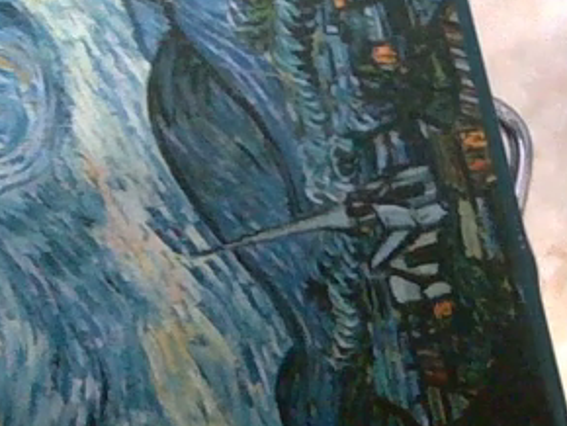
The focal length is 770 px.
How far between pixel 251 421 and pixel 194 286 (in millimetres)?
19

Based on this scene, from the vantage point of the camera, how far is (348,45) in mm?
105

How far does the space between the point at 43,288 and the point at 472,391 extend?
5.8 cm

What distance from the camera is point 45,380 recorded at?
0.100 metres

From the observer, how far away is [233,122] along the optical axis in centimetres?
10.3

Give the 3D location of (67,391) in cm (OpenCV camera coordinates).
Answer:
(-2.7, 2.2, 10.0)

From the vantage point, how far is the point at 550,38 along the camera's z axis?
18.9 cm

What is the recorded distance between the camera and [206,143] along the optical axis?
4.02 inches

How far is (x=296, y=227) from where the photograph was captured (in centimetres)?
10.3

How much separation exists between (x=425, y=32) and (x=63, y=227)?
56mm

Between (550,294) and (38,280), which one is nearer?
(38,280)

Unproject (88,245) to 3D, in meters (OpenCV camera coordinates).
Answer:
(-0.025, 0.004, 0.101)

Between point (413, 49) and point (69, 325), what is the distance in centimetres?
5.9

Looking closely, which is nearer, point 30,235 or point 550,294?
point 30,235

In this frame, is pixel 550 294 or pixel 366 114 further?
pixel 550 294

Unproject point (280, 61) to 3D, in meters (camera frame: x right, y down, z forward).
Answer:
(0.000, -0.021, 0.104)

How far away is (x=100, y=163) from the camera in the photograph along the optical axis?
0.100 m

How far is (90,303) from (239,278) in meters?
0.019

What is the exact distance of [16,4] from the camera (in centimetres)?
10.0

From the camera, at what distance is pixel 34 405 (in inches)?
3.91

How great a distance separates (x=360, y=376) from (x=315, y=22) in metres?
0.048
